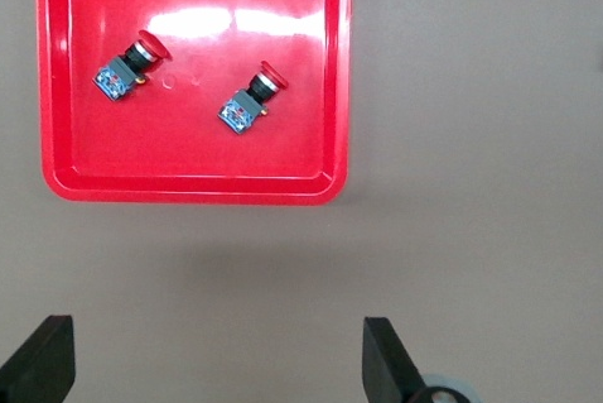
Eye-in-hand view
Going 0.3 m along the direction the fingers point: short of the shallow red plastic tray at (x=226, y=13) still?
yes
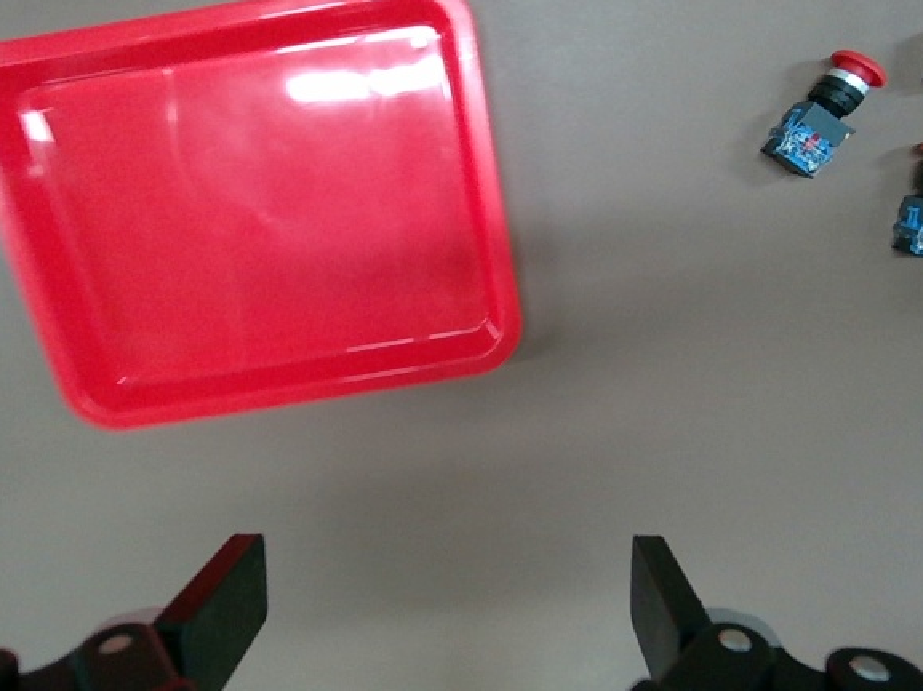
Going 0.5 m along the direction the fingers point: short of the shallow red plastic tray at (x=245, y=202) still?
no
